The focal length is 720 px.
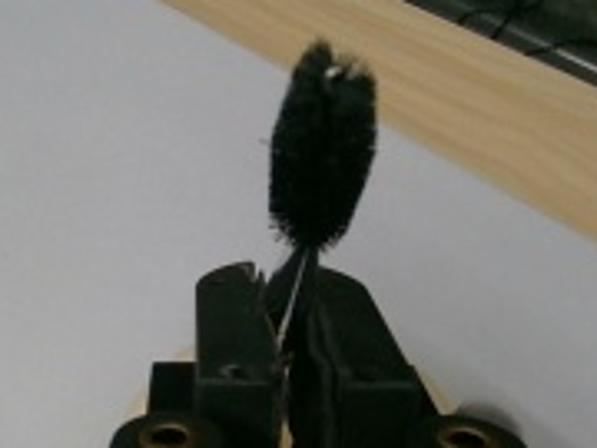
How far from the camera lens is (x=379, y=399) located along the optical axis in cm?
7.6

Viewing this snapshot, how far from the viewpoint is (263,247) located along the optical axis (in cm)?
33.6

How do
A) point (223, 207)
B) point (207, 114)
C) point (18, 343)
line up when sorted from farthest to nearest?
point (207, 114) > point (223, 207) > point (18, 343)

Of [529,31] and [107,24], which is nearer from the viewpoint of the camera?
[107,24]

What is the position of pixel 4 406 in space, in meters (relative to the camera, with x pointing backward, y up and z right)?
(-0.302, -0.081, -0.130)

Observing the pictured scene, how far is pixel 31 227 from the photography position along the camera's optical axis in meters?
0.35

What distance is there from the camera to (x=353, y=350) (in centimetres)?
8.3

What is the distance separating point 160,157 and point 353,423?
12.27 inches

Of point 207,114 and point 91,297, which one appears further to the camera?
point 207,114

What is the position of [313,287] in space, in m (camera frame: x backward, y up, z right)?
(-0.098, -0.009, 0.002)

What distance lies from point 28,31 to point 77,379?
9.54 inches

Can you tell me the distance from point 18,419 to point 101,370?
0.04m

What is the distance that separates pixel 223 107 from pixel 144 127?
0.145 ft

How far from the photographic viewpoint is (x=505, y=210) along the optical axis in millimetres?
340

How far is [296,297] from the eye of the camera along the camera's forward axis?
0.10 m

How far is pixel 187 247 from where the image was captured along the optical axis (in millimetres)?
340

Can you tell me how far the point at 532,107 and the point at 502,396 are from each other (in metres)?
0.17

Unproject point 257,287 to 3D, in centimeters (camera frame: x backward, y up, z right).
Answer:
(-10.3, -0.9, -0.6)

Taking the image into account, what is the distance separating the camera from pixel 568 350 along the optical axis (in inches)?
11.83

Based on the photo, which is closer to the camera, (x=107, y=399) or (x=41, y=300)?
(x=107, y=399)

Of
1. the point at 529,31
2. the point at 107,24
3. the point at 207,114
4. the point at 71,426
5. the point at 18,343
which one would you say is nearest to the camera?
the point at 71,426

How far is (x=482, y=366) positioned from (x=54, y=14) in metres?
0.33

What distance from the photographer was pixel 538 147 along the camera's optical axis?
0.39 m
